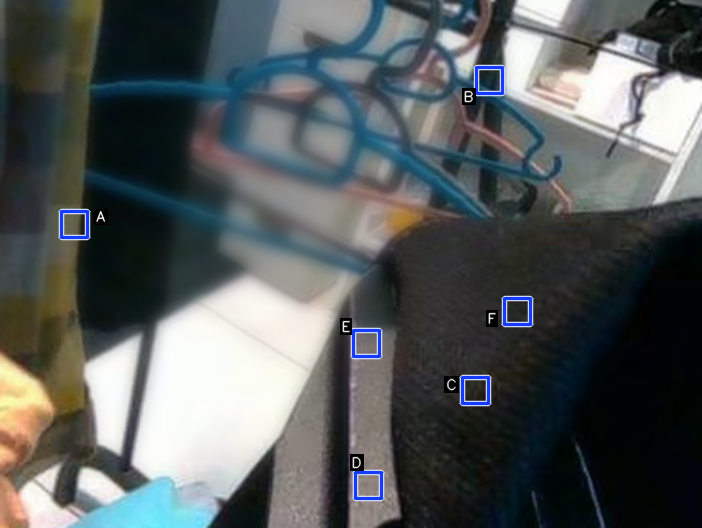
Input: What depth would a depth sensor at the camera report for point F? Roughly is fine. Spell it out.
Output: seven centimetres
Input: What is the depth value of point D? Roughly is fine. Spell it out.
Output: seven centimetres
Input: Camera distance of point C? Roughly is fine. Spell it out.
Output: seven centimetres
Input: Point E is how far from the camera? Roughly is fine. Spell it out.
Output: eight centimetres
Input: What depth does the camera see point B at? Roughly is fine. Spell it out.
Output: sixty-two centimetres
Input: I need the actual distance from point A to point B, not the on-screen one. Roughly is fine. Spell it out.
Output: thirty-eight centimetres
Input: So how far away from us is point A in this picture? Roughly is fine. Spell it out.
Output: thirty-eight centimetres
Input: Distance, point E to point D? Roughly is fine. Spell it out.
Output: two centimetres
